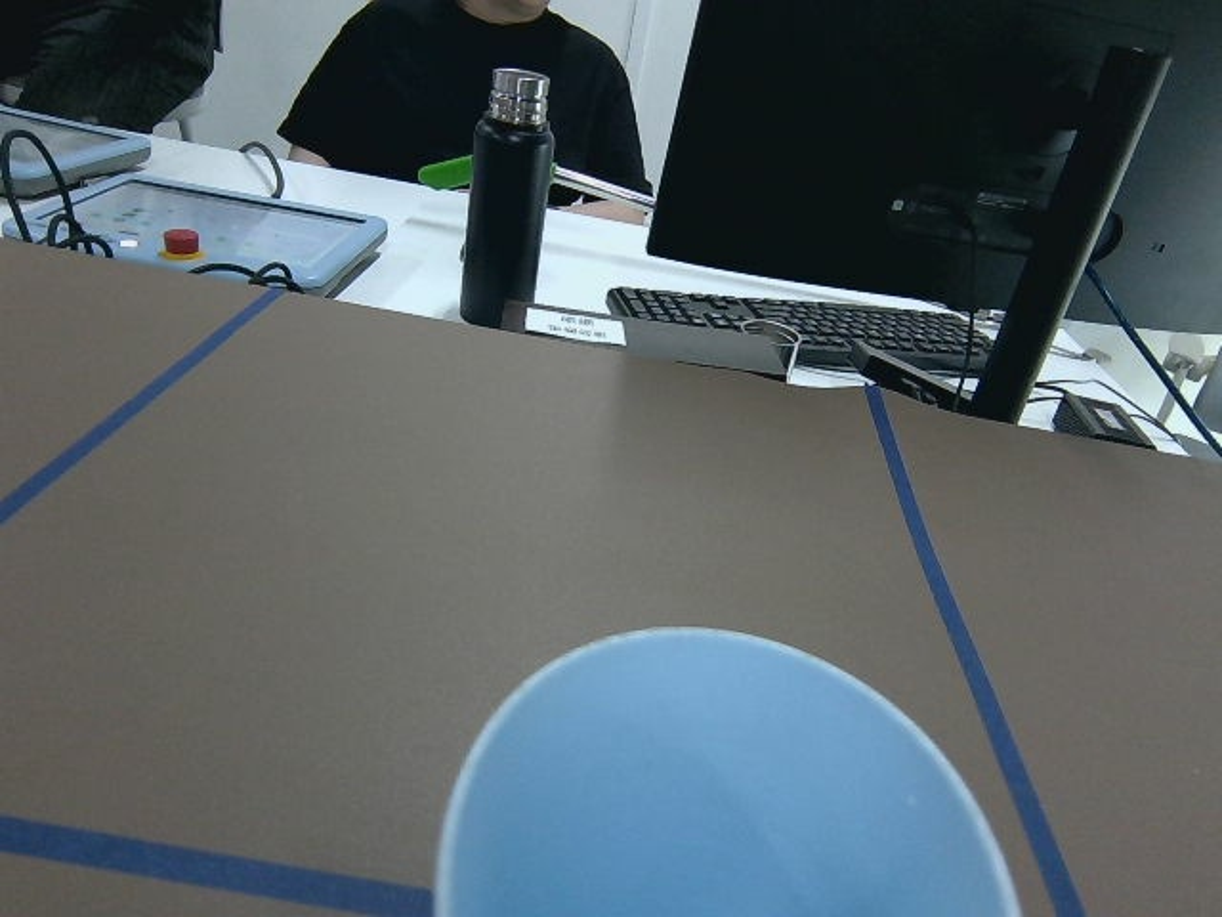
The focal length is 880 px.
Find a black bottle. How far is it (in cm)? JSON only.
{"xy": [506, 201], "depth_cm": 78.0}
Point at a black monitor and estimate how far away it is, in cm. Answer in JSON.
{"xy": [898, 142], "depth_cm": 63.2}
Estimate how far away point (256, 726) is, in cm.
28.5
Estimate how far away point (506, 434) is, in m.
0.472
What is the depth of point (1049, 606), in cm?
41.7
